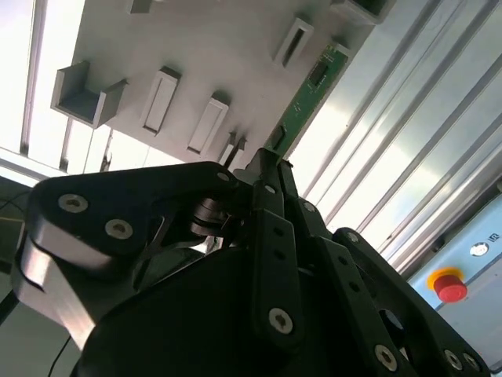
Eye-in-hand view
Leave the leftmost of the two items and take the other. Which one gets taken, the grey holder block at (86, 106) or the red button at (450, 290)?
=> the red button
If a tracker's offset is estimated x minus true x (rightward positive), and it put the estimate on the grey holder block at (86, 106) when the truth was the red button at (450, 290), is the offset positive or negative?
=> negative
